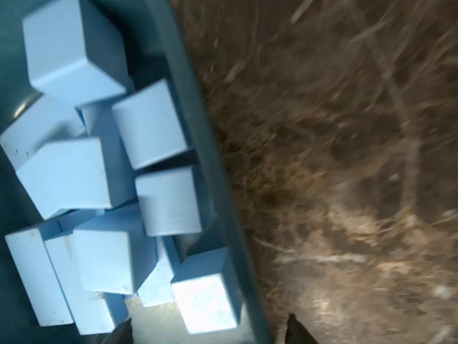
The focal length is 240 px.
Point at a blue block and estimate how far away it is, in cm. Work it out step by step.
Location: (73, 42)
Opposite edges: (27, 60), (120, 35)
Size in the image = sqrt((120 - 27)^2 + (60 - 35)^2) = 96 px
Real size ≈ 4.1 cm
Depth = focal length * real size / size in the image = 240 * 4.1 / 96 = 10.2 cm
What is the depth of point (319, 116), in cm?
12.2
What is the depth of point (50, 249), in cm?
14.2
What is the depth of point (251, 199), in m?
0.140
